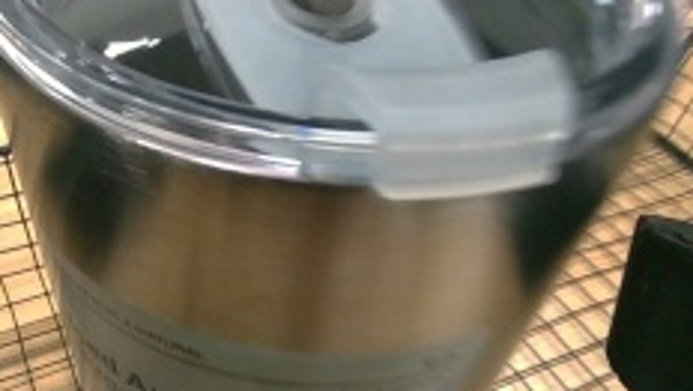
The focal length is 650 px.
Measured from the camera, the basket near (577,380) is 240 mm away.
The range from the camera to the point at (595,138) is 68 mm.
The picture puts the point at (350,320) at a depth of 70 mm.
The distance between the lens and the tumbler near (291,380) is 77 mm.
